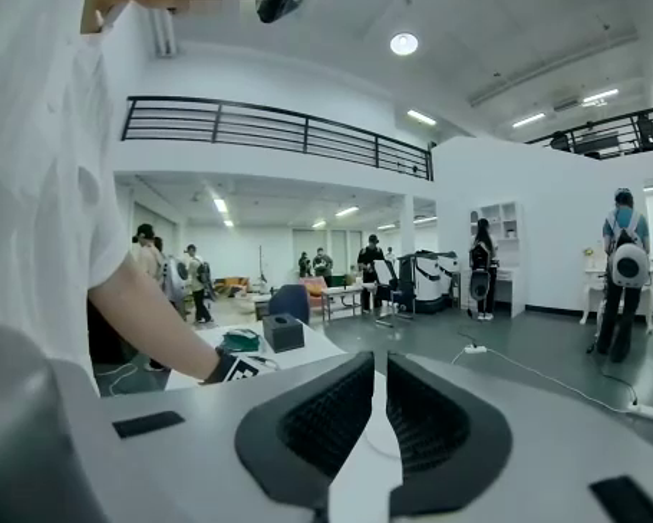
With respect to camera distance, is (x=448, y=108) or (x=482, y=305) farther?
(x=448, y=108)

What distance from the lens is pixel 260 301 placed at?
3.526m

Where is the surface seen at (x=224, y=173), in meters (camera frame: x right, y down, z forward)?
(-1.523, -1.242, 3.000)

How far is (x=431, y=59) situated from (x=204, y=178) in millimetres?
5656

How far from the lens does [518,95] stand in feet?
12.286

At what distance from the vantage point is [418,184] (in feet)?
13.749

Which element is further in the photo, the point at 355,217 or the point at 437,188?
the point at 355,217

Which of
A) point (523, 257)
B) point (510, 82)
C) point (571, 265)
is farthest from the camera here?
point (510, 82)

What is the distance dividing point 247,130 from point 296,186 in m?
1.232

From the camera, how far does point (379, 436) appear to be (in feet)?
1.292

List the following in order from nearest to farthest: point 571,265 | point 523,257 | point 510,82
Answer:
point 571,265 → point 523,257 → point 510,82

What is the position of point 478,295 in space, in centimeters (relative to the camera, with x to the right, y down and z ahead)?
(215.2, 53.0, 261.7)

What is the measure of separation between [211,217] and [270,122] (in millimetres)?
3614

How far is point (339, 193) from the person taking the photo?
163.75 inches

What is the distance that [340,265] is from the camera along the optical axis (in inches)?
260.97

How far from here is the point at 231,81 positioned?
3101 mm

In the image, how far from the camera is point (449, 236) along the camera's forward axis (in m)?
3.998

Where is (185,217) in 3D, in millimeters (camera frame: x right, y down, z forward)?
(-3990, -1147, 5787)

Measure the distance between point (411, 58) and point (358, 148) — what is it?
2.989m

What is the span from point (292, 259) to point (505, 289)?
5545 millimetres

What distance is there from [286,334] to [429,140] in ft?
24.191

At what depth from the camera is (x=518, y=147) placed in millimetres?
2467
